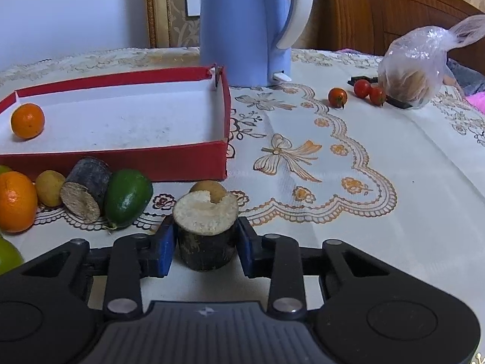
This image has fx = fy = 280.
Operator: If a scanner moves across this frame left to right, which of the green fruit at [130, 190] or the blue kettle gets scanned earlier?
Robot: The green fruit.
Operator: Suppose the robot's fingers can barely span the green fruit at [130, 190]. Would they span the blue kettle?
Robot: No.
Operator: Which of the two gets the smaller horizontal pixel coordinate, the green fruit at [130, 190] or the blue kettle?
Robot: The green fruit.
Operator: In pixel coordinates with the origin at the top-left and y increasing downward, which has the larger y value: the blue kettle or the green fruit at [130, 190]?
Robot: The green fruit.
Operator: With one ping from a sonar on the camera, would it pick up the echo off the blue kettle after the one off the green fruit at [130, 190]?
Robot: Yes.
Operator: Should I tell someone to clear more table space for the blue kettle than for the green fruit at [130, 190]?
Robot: Yes.
